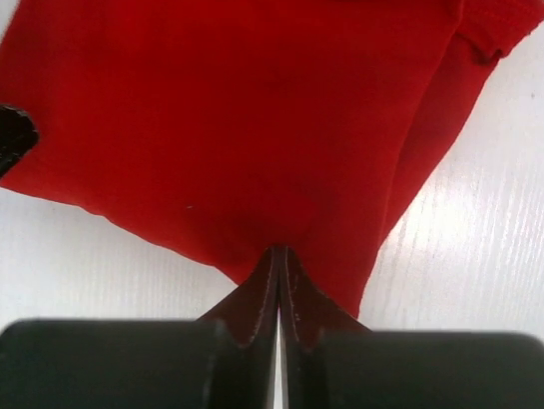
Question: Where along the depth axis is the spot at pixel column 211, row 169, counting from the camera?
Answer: 19.2 centimeters

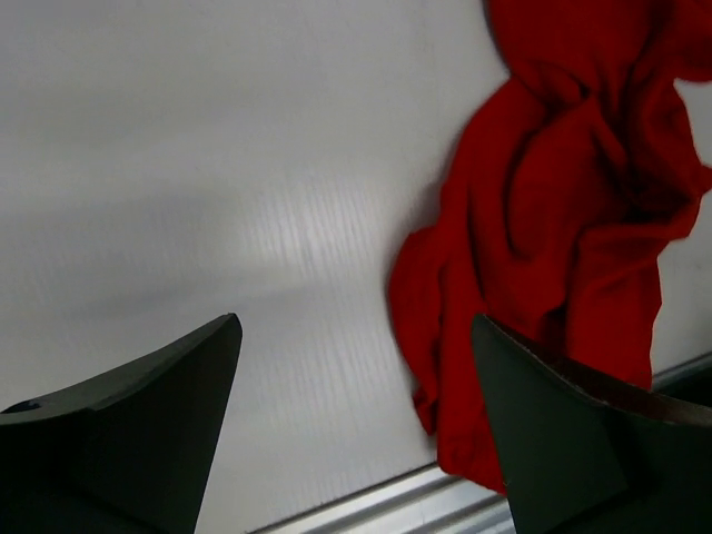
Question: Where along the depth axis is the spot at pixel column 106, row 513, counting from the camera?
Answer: 7.4 centimeters

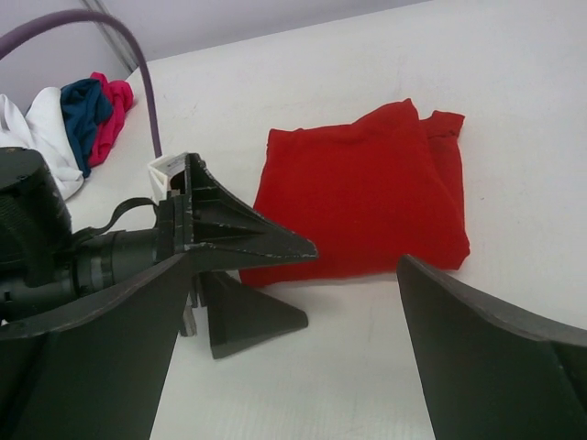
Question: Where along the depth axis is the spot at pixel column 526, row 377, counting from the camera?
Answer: 6.8 centimeters

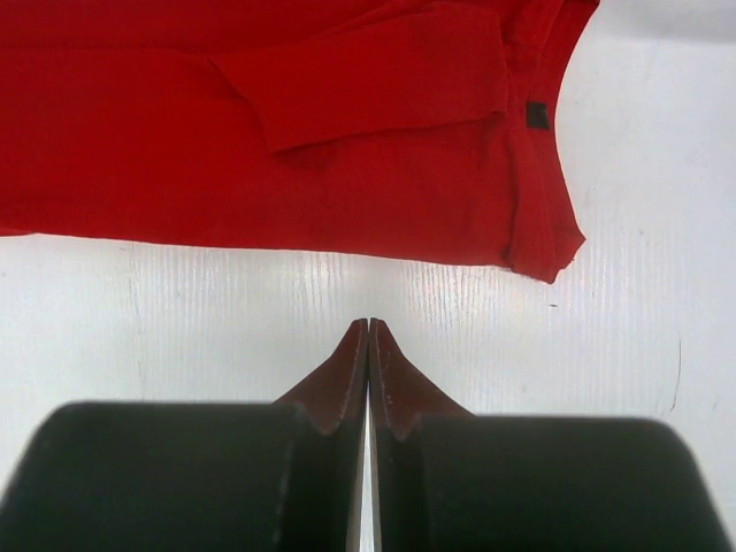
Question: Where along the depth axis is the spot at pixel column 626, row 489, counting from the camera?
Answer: 2.8 centimeters

